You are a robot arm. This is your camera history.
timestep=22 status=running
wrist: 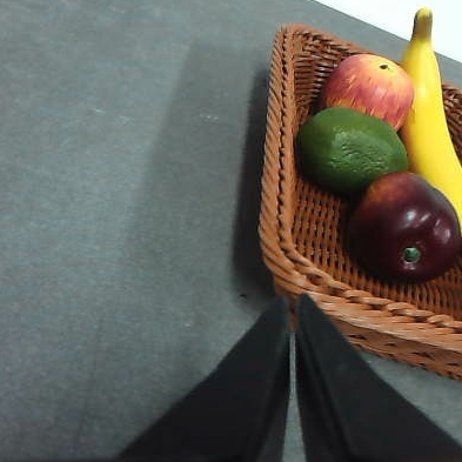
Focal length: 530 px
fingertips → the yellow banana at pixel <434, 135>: 31.4 cm
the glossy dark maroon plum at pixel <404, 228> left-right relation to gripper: right
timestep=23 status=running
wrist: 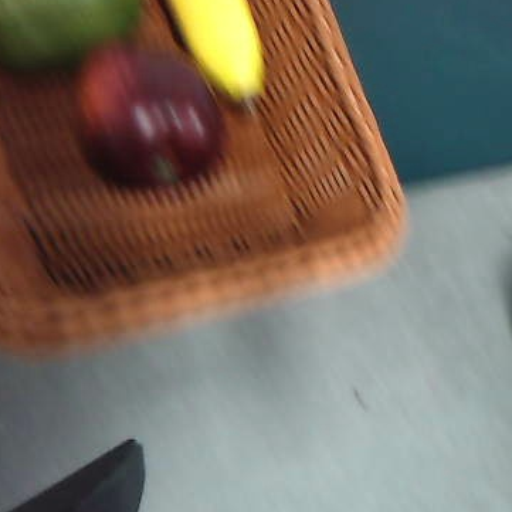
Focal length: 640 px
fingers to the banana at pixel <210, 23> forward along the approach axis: 23.5 cm
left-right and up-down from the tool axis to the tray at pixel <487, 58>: right: 9.6 cm and up: 7.1 cm
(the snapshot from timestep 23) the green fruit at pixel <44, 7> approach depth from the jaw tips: 20.1 cm
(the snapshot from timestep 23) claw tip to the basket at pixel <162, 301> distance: 15.6 cm
